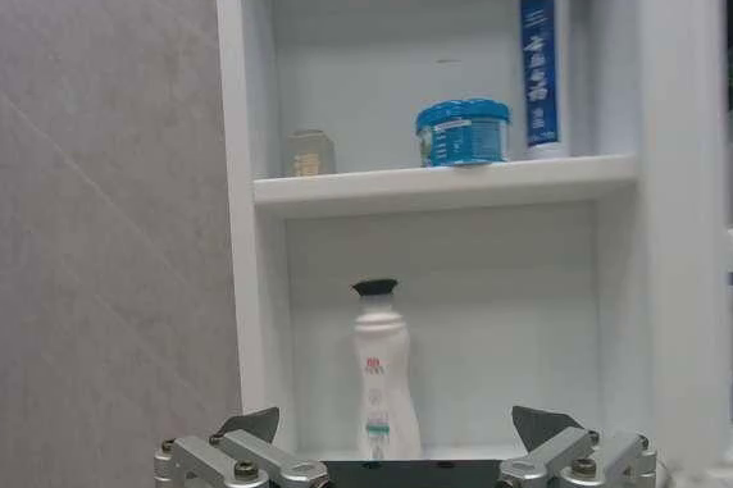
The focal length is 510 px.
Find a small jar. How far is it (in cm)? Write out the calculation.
Position in the image: (308, 153)
Opposite edges: (287, 153), (333, 153)
Span in the image = 333 - 287 = 46 px
Real span ≈ 3.5 cm
Distance = focal length * real span / span in the image = 510 * 3.5 / 46 = 38.8 cm
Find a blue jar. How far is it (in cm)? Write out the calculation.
Position in the image: (465, 131)
Opposite edges: (417, 134), (506, 130)
Span in the image = sqrt((506 - 417)^2 + (134 - 130)^2) = 89 px
Real span ≈ 6.2 cm
Distance = focal length * real span / span in the image = 510 * 6.2 / 89 = 35.5 cm
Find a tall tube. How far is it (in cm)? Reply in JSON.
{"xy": [538, 64], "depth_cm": 39.3}
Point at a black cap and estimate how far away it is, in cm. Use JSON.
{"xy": [376, 287], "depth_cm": 37.5}
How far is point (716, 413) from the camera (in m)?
0.321
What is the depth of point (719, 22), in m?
0.308
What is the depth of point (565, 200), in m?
0.419
